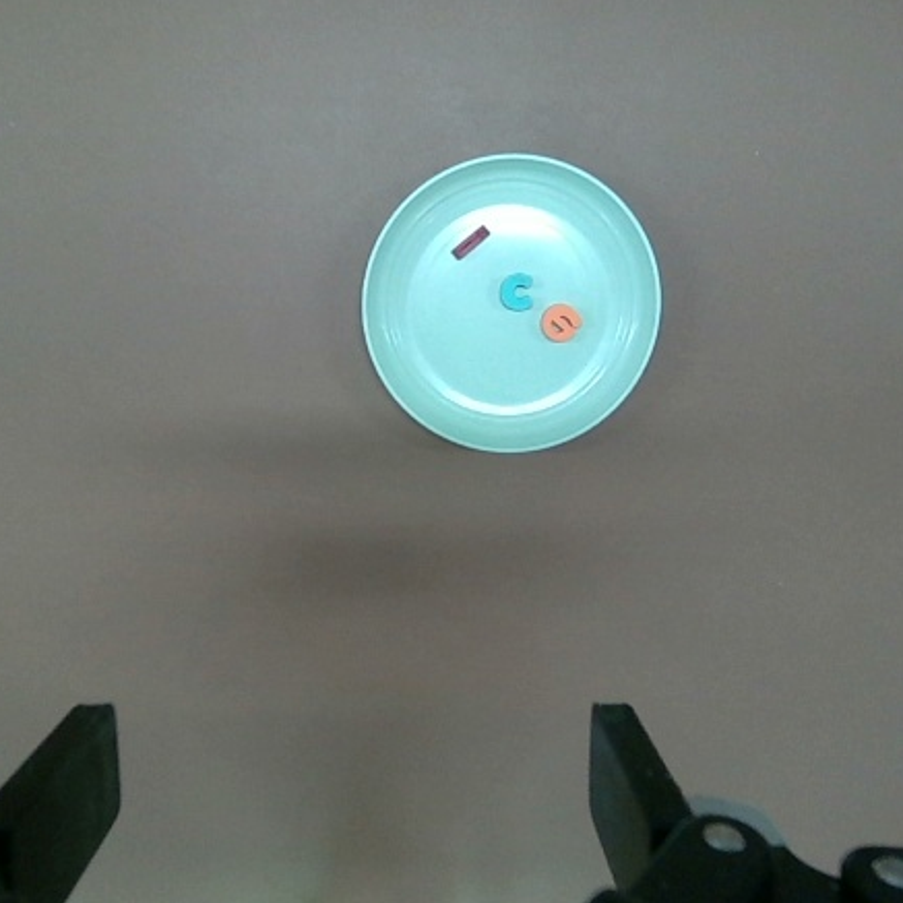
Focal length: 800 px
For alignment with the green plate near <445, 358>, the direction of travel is right.
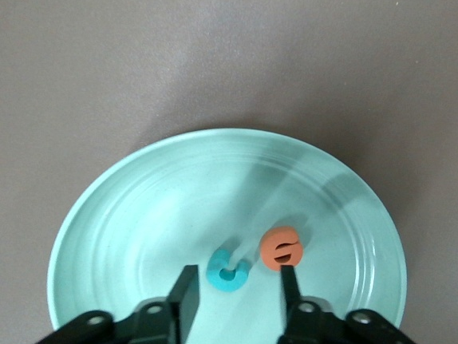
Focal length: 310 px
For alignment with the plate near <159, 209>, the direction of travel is left.
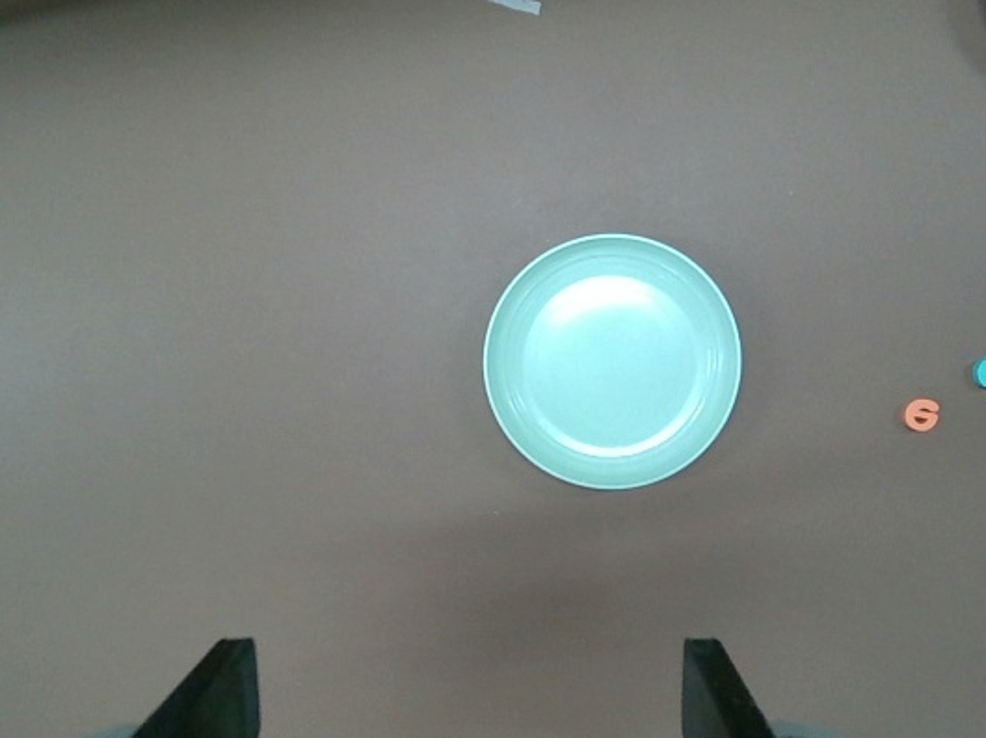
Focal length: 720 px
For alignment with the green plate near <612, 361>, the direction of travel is right.
